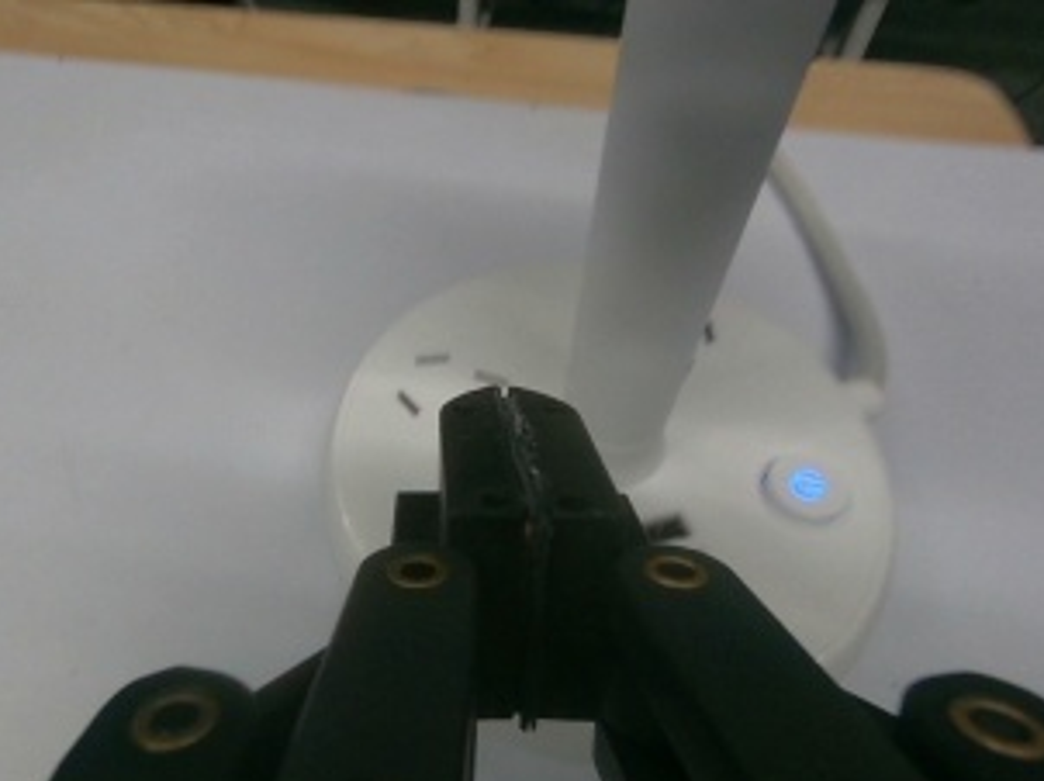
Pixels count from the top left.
The button is approximately sixteen millimetres in width.
